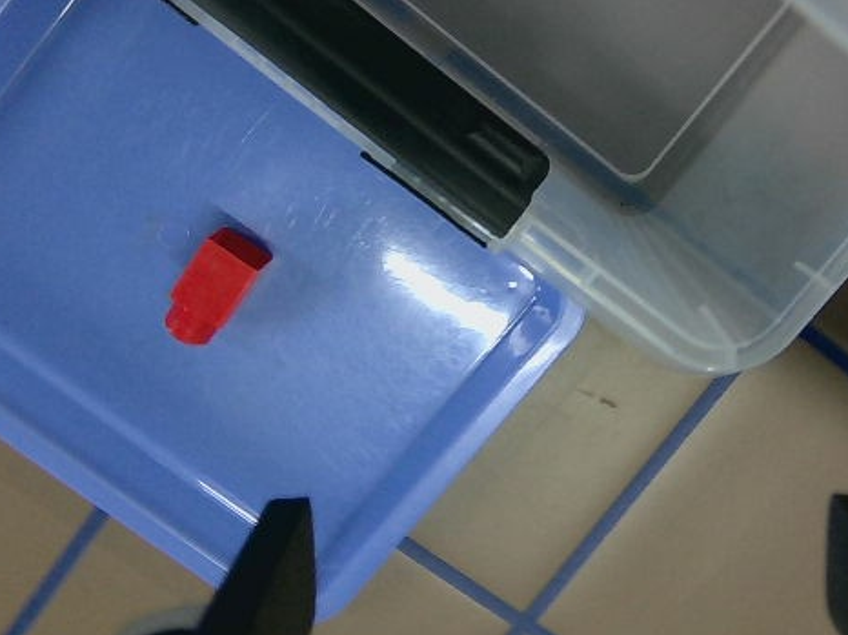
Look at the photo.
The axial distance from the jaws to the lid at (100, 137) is 29.1 cm.
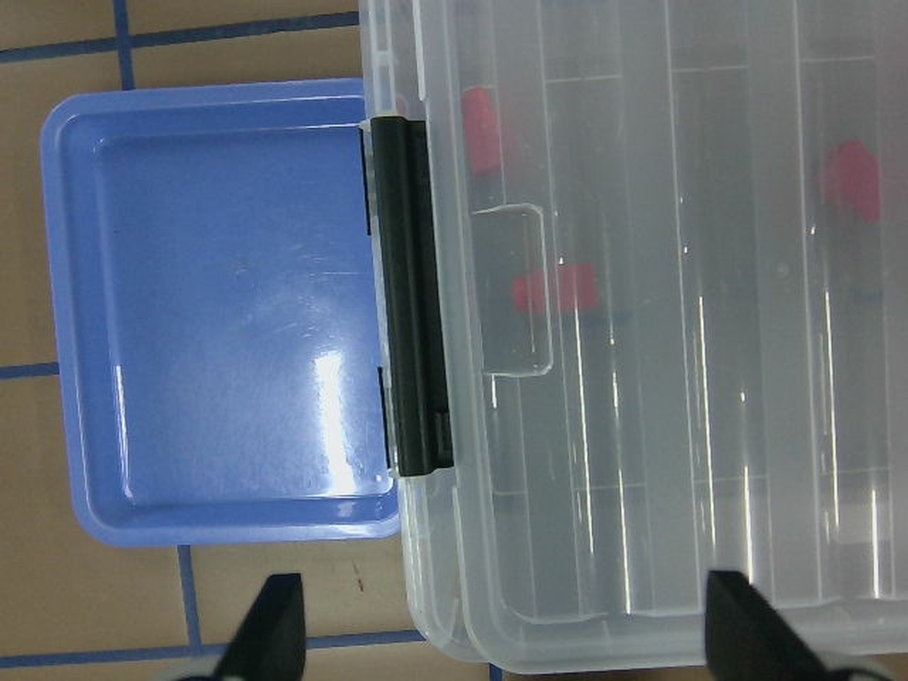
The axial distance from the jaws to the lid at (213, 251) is 35.4 cm.
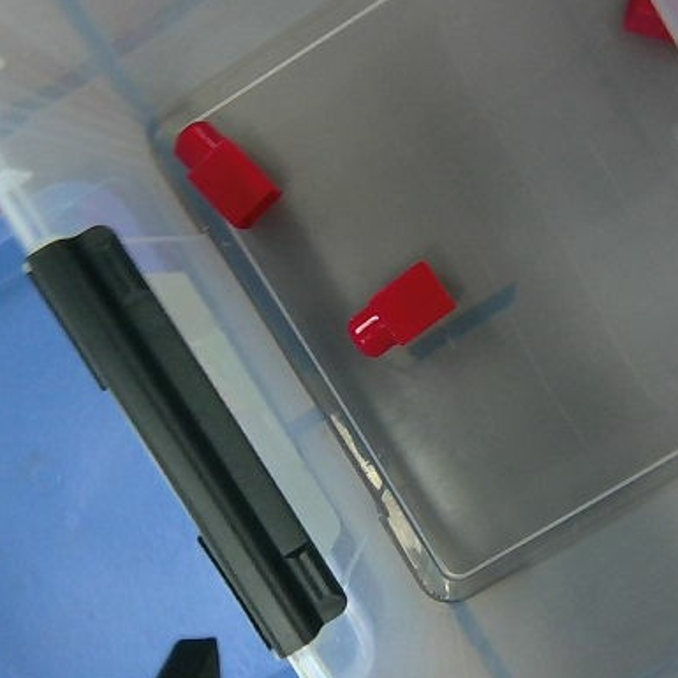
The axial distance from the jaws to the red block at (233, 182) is 28.9 cm.
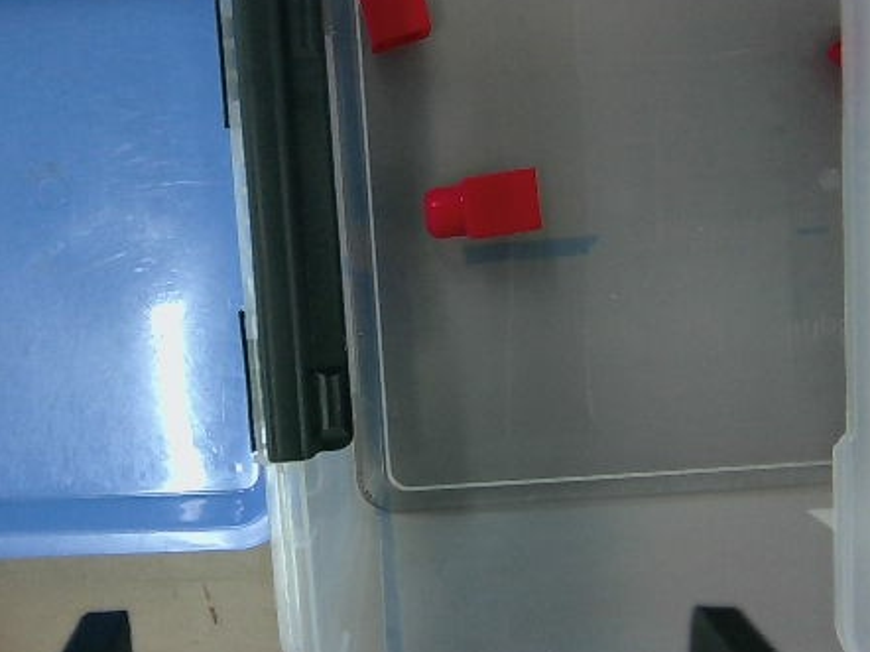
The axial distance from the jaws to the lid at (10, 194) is 35.6 cm.
